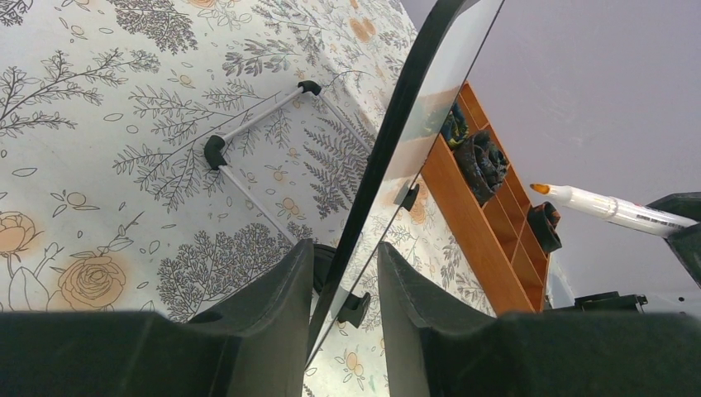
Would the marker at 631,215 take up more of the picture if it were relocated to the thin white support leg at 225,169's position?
no
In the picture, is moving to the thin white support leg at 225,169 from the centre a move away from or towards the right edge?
away from
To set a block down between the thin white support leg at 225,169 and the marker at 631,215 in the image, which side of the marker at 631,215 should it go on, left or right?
left
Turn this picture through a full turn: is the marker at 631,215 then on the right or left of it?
right
